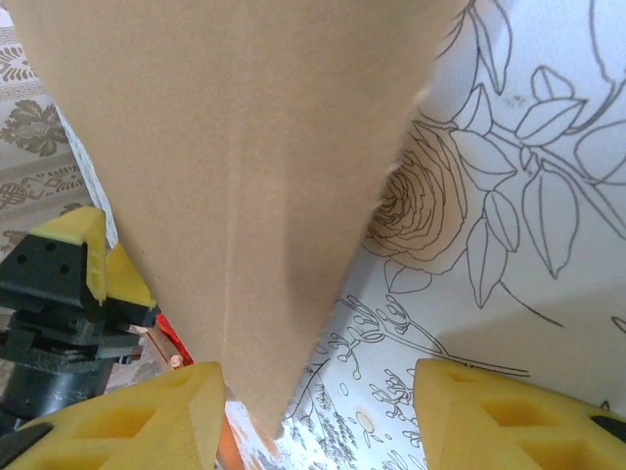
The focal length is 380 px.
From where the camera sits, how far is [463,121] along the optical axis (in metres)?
0.063

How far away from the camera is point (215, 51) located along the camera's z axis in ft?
0.329

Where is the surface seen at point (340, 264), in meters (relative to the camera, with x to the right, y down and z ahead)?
(0.007, 0.008, 0.103)

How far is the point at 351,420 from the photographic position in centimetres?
14.7

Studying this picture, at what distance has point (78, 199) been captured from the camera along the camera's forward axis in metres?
0.508

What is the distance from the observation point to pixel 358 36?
0.068 meters

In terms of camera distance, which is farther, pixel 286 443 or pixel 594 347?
pixel 286 443

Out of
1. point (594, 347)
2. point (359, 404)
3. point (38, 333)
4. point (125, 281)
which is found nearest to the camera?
point (594, 347)

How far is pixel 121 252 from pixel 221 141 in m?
0.222

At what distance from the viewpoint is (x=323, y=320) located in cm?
12.0

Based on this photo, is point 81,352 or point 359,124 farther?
point 81,352

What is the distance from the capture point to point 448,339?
87 mm

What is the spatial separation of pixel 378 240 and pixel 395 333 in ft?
0.091

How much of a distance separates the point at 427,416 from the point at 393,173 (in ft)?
0.179

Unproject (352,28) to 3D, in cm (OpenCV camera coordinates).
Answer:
(0.7, -3.7, 6.8)

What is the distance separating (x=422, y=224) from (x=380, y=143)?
0.061 ft

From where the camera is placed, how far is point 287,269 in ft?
0.386

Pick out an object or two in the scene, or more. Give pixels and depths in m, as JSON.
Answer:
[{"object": "paper box", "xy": [245, 146], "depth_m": 0.108}]
